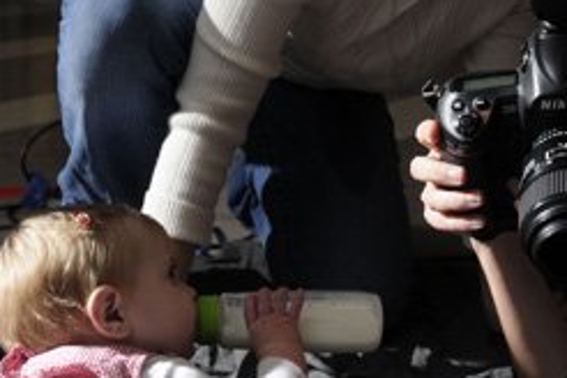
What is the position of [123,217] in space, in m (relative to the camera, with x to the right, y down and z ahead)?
(-0.13, 0.02, 1.16)

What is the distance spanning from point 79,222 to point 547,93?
45cm

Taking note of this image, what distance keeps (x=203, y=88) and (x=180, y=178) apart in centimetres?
9

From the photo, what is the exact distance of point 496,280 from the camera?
1049 millimetres

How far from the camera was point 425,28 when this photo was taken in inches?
57.2

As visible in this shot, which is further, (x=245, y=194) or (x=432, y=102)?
(x=245, y=194)

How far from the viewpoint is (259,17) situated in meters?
1.34

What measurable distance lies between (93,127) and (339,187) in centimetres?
30

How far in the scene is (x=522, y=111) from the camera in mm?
868

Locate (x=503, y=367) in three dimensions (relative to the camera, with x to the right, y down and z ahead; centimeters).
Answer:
(24, 20, 147)

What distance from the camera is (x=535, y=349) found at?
3.57 feet

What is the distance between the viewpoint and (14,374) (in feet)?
3.64

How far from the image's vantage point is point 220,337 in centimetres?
119

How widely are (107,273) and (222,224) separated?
34.0 inches

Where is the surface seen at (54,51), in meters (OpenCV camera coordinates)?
(-0.55, -0.33, 3.33)

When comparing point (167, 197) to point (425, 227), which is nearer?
point (167, 197)

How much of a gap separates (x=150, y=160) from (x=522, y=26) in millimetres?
457

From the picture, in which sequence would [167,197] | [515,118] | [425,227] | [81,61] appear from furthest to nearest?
[425,227] > [81,61] > [167,197] > [515,118]

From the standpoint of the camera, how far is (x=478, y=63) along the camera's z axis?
1.49m

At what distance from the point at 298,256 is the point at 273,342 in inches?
18.4

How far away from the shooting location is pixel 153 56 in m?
1.57

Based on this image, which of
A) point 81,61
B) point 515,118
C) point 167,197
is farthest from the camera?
point 81,61

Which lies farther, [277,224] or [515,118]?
[277,224]
